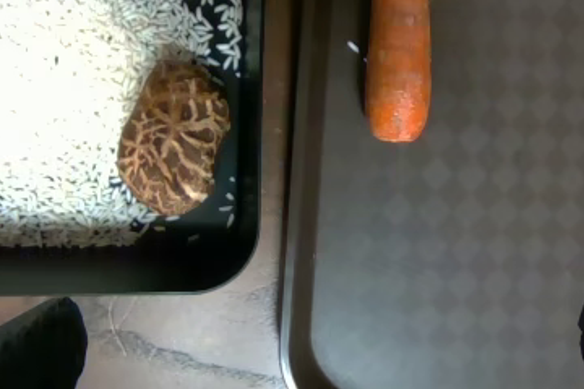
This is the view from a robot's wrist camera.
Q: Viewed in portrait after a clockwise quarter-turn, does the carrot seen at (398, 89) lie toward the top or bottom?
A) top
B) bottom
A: B) bottom
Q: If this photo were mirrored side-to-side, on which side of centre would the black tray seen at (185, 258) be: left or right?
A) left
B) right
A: B) right
